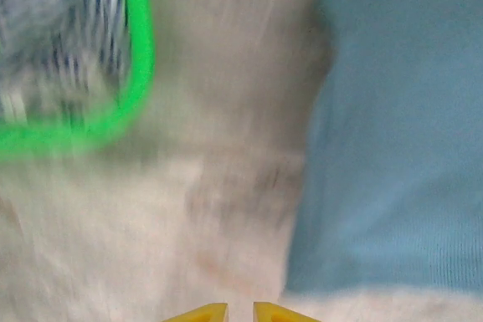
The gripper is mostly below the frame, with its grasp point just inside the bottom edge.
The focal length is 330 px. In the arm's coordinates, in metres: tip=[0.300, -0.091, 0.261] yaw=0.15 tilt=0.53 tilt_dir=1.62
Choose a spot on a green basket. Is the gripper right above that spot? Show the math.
Green basket: at (37, 138)
Spot straight below the gripper: (226, 249)
Error right in the picture ≈ -0.145 m
Error up in the picture ≈ 0.092 m
Picture right, in the arm's axes = (cos(yaw), sin(yaw)) = (cos(0.15), sin(0.15)) = (0.989, 0.149)
Picture up, in the arm's axes = (-sin(yaw), cos(yaw)) = (-0.149, 0.989)
Move = error right · picture right + error up · picture up = -0.145 · (0.989, 0.149) + 0.092 · (-0.149, 0.989) = (-0.157, 0.069) m
Target = tip + move = (0.300, -0.091) + (-0.157, 0.069) = (0.143, -0.022) m
Length of the move = √((-0.157)² + 0.069²) = 0.171 m
Lined up (within 0.02 m)? 0.171 ≥ 0.02, so no
